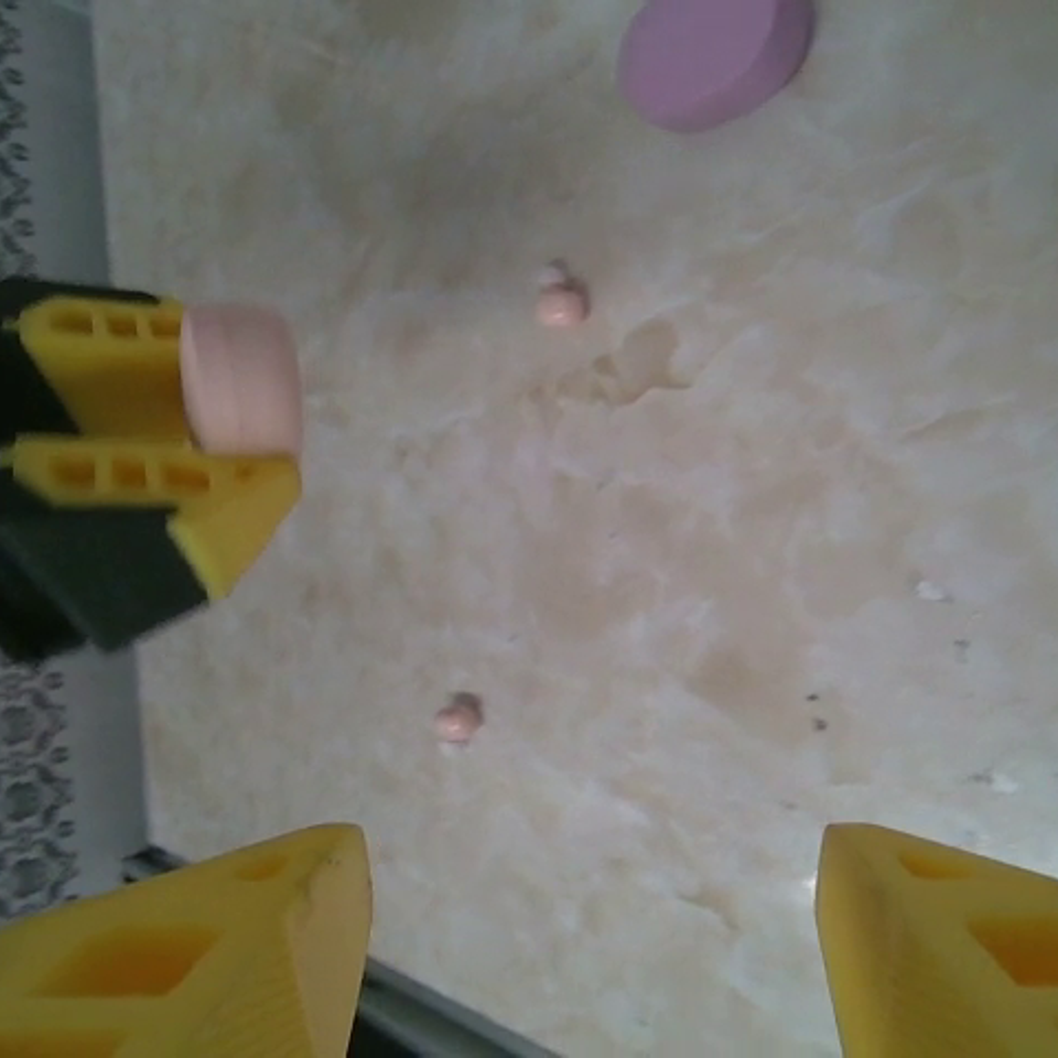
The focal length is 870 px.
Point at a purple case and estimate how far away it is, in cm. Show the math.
Location: (715, 56)
Opposite edges: (618, 66), (801, 66)
Apparent span = 801 - 618 = 183 px
Physical span ~ 5.9 cm
Depth = focal length * physical span / apparent span = 870 * 5.9 / 183 = 28.0 cm
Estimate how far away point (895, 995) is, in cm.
7.2
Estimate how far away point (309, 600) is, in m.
0.480
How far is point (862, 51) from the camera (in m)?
0.249
